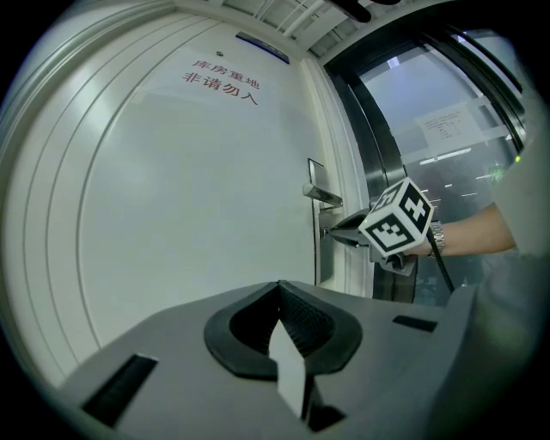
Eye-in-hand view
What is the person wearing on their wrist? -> A silver-coloured watch
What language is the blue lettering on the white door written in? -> Chinese, but the lettering is red
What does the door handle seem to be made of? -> Metal
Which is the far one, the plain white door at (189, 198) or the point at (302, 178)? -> That would be the point at (302, 178).
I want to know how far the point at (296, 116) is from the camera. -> Roughly 328 millimeters from the viewpoint.
